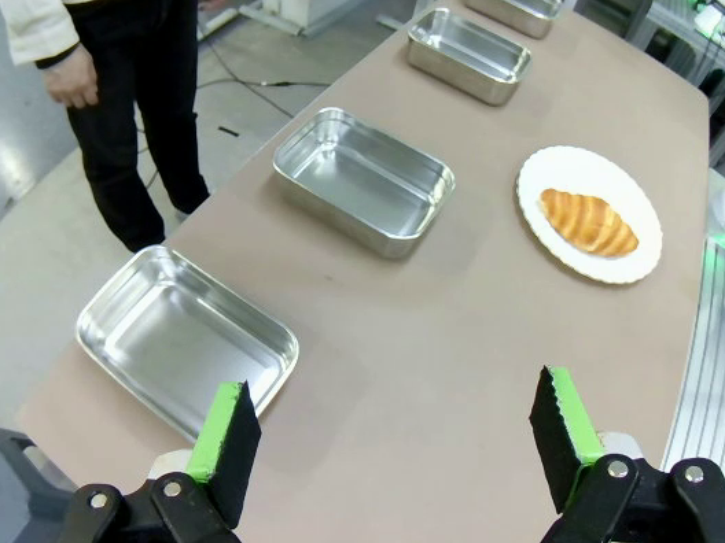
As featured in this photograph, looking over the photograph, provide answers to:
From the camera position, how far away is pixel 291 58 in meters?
2.064

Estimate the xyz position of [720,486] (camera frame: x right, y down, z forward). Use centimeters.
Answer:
(7.4, 4.5, 7.8)

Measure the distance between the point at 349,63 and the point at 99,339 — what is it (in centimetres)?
195.1

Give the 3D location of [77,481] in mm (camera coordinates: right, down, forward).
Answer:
(-258, 194, 374)

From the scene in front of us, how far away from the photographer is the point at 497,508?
423 mm

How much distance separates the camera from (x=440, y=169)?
0.556 metres

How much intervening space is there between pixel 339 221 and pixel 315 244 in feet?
0.123

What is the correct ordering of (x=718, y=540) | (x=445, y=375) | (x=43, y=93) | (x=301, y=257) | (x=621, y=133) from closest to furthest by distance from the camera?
(x=718, y=540) < (x=445, y=375) < (x=301, y=257) < (x=621, y=133) < (x=43, y=93)

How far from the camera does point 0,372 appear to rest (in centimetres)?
123.4

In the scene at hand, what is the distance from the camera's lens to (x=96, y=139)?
3.151 ft

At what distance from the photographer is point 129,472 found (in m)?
0.388

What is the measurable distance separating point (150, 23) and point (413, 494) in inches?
34.38

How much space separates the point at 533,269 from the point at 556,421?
0.475 meters

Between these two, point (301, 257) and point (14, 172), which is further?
point (14, 172)

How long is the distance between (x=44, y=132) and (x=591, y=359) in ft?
6.717

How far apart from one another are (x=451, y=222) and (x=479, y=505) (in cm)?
31.9

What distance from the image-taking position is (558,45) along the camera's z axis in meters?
0.848

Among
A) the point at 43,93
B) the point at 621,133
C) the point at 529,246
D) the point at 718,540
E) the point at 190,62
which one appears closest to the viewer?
the point at 718,540

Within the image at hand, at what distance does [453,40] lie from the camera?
0.765m

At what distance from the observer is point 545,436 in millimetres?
124

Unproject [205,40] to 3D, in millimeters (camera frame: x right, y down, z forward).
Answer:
(-730, -1071, 2064)

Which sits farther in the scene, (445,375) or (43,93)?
(43,93)

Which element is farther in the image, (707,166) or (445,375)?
(707,166)
